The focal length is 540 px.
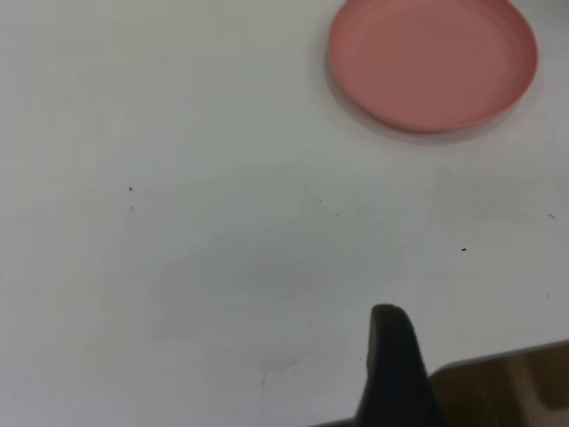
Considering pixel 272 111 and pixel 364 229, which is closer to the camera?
pixel 364 229

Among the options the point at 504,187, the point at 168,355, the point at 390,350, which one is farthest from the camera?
the point at 504,187

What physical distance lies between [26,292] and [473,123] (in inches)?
16.14

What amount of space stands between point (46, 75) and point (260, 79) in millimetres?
215

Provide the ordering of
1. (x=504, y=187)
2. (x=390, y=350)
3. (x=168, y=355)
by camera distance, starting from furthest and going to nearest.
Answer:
(x=504, y=187), (x=168, y=355), (x=390, y=350)

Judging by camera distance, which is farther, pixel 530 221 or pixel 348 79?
pixel 348 79

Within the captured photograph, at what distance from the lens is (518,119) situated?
0.511 m

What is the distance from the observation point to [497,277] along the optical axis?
44.3cm

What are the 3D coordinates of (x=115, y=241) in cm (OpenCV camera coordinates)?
(-15.1, 1.8, 47.0)

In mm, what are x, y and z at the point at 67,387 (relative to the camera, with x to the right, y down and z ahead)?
(-170, 127, 417)

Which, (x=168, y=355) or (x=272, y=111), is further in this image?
(x=272, y=111)

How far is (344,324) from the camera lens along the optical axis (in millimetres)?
431

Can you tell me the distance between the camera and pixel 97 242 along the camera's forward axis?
1.542 feet

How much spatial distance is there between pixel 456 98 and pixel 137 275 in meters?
0.336

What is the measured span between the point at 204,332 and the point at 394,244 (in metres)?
0.172

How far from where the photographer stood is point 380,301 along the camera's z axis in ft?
1.438

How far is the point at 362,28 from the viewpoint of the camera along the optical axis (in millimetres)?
564

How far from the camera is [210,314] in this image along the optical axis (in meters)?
0.438

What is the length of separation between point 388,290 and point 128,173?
255mm

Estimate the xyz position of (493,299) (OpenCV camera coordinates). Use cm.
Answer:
(16.1, 6.3, 43.6)

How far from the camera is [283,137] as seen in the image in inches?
20.14

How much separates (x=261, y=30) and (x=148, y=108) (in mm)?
145

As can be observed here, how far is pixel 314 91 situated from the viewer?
0.534 metres
